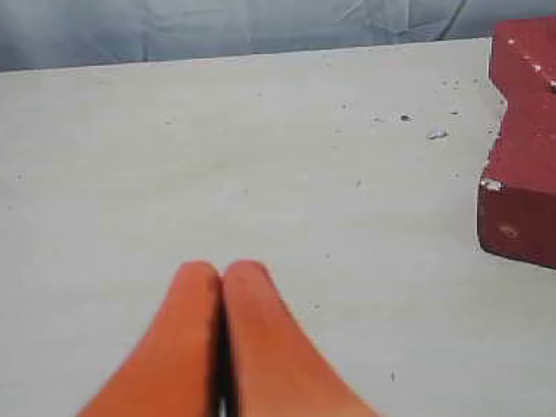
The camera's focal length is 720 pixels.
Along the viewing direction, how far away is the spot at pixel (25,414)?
Its depth is about 35.1 centimetres.
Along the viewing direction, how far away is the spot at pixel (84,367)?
Its depth is about 37.2 centimetres.
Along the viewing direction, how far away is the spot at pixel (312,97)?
Its depth is about 60.6 centimetres.
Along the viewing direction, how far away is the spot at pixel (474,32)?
Its depth is about 73.7 centimetres.
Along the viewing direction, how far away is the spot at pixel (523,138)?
Its depth is about 44.0 centimetres.
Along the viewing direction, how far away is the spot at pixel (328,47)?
Its depth is about 73.8 centimetres.
